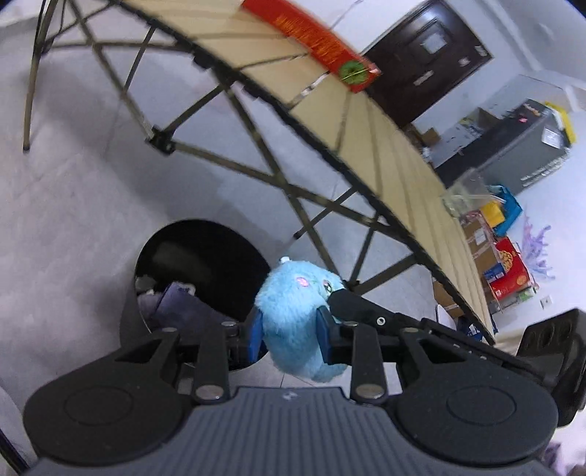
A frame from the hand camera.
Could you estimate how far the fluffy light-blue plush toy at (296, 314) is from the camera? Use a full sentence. Looking through the camera, the fluffy light-blue plush toy at (296, 314) is about 138 millimetres away.
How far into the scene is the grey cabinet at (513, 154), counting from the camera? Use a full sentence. The distance from the camera to the grey cabinet at (513, 154) is 1798 millimetres.
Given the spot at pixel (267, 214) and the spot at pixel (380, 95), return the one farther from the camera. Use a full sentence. When the spot at pixel (267, 214) and the spot at pixel (380, 95) are compared by camera distance, the farther is the spot at pixel (380, 95).
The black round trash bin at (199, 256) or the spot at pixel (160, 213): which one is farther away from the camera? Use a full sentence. When the black round trash bin at (199, 256) and the spot at pixel (160, 213) are compared by camera distance, the farther is the spot at pixel (160, 213).
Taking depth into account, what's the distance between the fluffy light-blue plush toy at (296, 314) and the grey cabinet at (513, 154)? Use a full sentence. Taking depth into account, the fluffy light-blue plush toy at (296, 314) and the grey cabinet at (513, 154) are 2799 millimetres apart.
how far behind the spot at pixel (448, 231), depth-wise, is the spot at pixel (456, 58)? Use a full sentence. The distance from the camera to the spot at pixel (456, 58) exceeds that to the spot at pixel (448, 231) by 2200 millimetres.
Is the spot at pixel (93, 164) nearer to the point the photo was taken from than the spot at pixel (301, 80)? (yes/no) No
